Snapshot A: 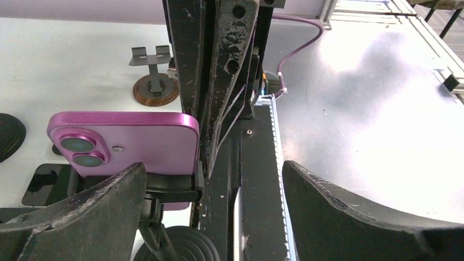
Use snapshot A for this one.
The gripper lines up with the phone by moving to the left.
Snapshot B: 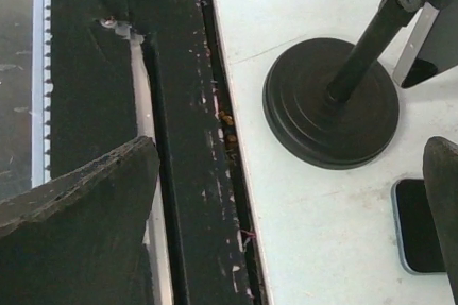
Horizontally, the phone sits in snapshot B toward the right.
